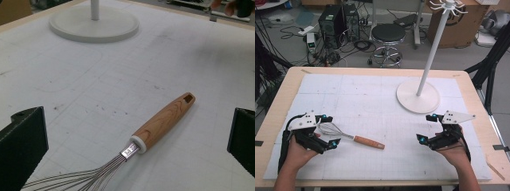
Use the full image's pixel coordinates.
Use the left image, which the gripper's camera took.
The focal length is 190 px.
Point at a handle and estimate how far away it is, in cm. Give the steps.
Location: (162, 122)
Opposite edges: (157, 113), (171, 129)
Size in the image = √((171 − 157)² + (129 − 113)²) = 21 px
True size ≈ 2.3 cm
Distance from the camera = focal length × true size ÷ size in the image = 190 × 2.3 ÷ 21 = 20.8 cm
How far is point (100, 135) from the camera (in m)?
0.214
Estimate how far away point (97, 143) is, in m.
0.206
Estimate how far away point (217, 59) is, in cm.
37.0
